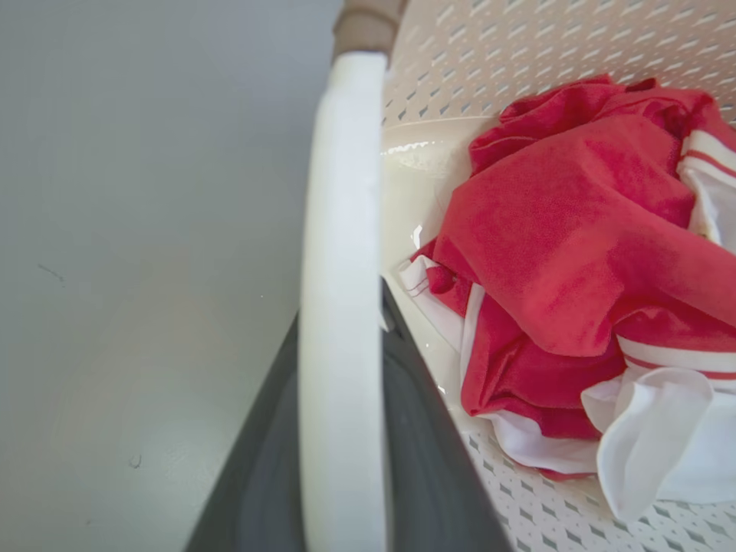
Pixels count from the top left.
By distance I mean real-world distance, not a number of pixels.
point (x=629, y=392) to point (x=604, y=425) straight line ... 20 mm
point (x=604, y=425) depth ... 158 mm
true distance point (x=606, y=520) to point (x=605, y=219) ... 116 mm
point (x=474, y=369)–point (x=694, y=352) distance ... 81 mm
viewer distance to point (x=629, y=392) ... 147 mm
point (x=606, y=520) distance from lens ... 150 mm
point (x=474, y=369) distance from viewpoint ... 177 mm
